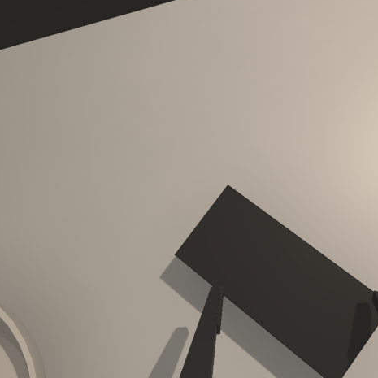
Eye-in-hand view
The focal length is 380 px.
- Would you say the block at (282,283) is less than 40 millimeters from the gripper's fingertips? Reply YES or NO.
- YES
